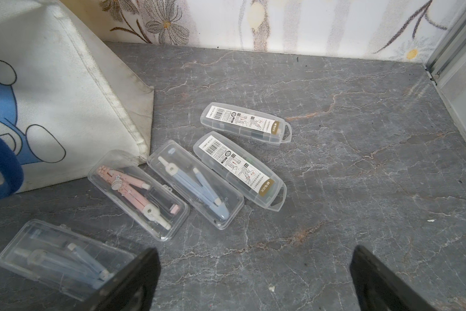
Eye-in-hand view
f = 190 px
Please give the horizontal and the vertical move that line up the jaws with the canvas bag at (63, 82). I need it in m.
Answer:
0.196 m to the left, then 0.058 m up
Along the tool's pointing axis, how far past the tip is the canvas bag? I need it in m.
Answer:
approx. 0.142 m
